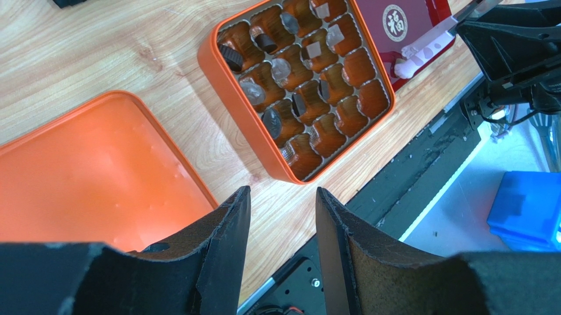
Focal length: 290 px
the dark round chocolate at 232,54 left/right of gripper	Left.
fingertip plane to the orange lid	6.9 centimetres.
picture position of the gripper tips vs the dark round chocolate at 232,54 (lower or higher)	Lower.
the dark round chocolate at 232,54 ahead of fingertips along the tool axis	19.3 centimetres.
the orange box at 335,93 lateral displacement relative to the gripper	6.4 centimetres right.
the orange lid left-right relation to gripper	Left.
